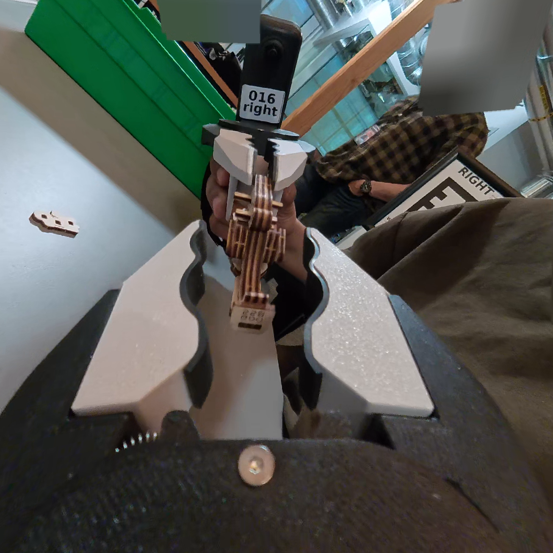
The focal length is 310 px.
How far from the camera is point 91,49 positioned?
0.30 meters

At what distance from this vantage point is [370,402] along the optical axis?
0.07 meters

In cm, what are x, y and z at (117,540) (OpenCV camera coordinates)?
(-2.2, 3.6, 4.4)

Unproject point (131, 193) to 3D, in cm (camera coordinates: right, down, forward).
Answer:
(-14.2, -8.2, 28.3)

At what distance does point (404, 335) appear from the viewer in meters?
0.08

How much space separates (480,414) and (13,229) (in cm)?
21.6

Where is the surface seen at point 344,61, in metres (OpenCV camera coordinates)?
(1.086, -3.535, 4.816)

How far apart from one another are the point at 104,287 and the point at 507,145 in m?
3.58

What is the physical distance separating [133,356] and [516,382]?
0.792 feet

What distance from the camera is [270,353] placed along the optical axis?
0.32 m

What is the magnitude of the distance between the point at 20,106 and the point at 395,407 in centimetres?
31.9

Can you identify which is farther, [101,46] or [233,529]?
[101,46]

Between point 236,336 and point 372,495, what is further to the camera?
point 236,336

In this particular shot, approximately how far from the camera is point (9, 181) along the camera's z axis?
0.17m

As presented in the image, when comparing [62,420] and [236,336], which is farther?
[236,336]

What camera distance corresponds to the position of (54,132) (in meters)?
0.24

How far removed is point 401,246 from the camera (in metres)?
0.38

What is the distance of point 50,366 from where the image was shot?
0.226 ft

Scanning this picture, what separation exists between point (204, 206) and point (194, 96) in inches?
5.33

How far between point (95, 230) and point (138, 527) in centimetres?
21.4

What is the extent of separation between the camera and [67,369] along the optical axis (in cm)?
6.9
